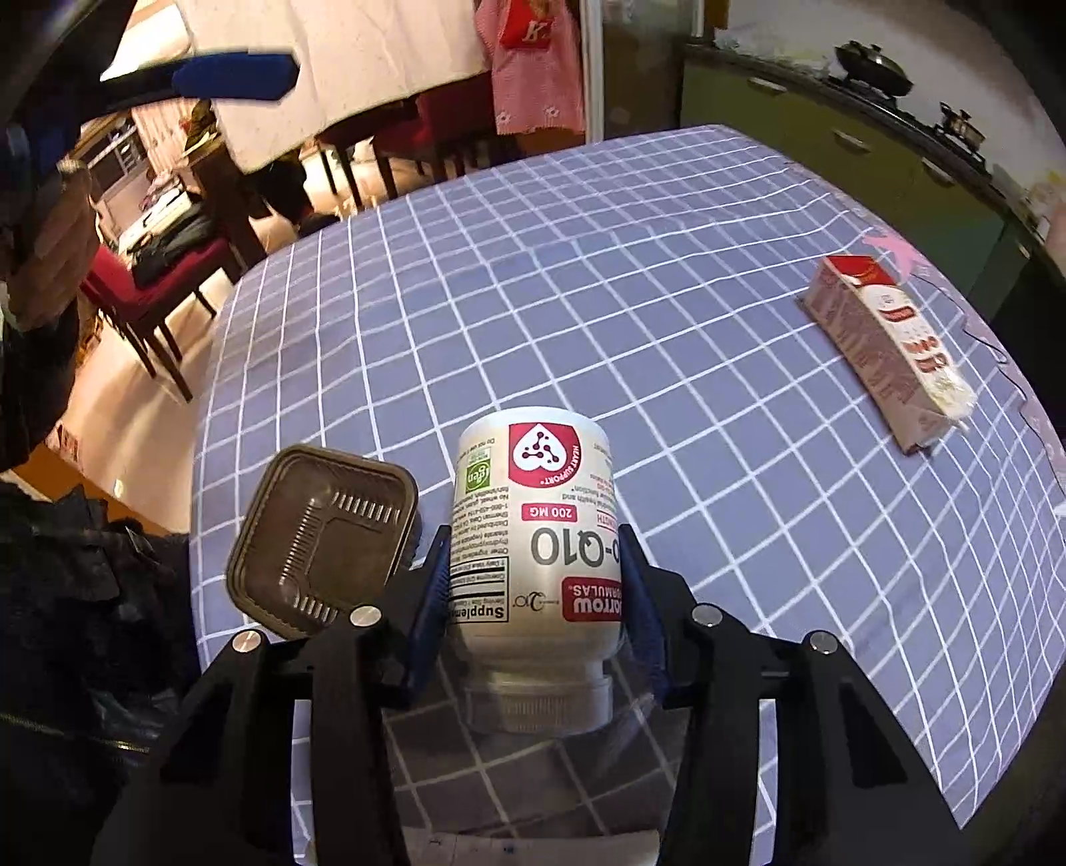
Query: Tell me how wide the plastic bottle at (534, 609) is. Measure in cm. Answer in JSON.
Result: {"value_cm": 4.1}
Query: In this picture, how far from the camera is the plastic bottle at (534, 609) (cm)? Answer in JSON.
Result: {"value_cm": 8.3}
